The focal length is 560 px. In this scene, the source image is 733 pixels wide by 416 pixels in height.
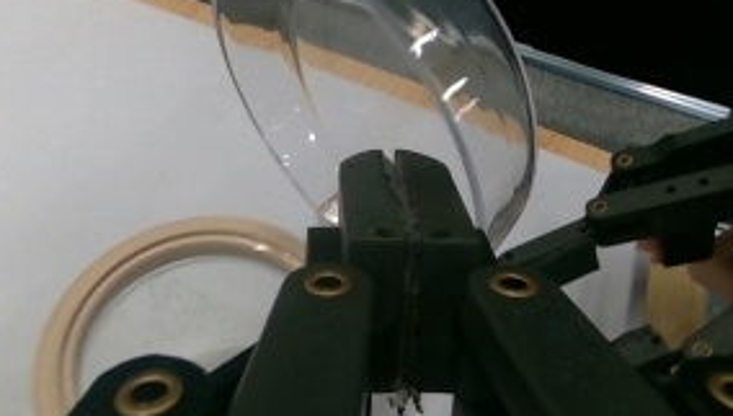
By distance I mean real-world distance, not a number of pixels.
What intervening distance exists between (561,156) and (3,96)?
31.9 centimetres

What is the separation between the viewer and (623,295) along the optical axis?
281 millimetres

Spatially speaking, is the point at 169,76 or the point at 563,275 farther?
the point at 169,76

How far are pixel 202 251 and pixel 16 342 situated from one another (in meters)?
0.124

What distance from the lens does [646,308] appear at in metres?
0.278

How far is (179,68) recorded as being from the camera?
0.338 metres

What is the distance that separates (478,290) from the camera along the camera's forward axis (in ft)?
0.251

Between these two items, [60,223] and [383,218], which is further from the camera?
[60,223]

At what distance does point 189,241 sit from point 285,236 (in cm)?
2.7

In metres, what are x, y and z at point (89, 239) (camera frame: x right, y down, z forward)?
(-0.130, 0.014, 0.258)

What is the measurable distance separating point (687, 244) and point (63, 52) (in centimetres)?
34.4

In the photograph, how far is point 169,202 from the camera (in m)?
0.276

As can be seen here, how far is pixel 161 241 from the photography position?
154 mm

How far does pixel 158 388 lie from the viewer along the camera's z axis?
62 millimetres

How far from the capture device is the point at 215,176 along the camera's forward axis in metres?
0.290

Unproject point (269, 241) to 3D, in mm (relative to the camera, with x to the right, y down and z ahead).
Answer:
(-28, 10, 160)

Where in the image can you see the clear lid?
(372, 58)

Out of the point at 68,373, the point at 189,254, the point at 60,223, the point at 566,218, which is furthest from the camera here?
the point at 566,218
